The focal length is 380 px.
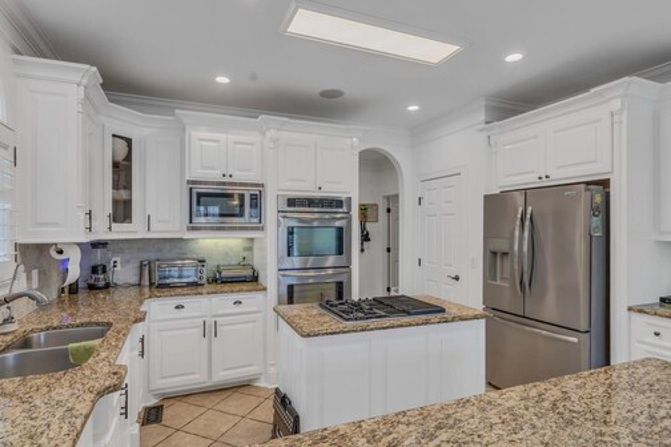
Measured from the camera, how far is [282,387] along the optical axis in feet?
7.44

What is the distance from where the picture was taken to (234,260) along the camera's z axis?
12.6 feet

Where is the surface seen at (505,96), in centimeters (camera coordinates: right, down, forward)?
(156, -117, 360)

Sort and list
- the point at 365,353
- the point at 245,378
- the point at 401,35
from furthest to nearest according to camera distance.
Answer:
1. the point at 245,378
2. the point at 401,35
3. the point at 365,353

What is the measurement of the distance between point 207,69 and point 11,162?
4.87ft

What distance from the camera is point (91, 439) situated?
1288 millimetres

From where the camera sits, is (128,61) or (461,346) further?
(128,61)

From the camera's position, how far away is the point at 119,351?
5.53 ft

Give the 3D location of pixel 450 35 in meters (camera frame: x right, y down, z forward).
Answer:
(0.73, -1.19, 2.46)

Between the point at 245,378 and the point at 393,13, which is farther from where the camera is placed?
the point at 245,378

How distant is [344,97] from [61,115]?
2.27 metres

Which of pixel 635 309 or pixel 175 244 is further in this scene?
pixel 175 244

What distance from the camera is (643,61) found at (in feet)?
9.53

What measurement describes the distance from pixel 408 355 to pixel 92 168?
2.57 metres

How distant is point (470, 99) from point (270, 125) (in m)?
1.90

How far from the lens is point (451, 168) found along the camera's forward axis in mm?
4083

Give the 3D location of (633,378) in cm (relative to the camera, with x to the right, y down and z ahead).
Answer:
(95, 50, 125)

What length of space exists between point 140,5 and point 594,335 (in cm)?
355

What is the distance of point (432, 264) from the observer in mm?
4361

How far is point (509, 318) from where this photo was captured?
126 inches

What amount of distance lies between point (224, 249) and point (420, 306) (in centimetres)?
221

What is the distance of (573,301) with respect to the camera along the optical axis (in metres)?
2.73

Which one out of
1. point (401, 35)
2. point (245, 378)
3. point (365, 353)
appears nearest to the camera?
point (365, 353)
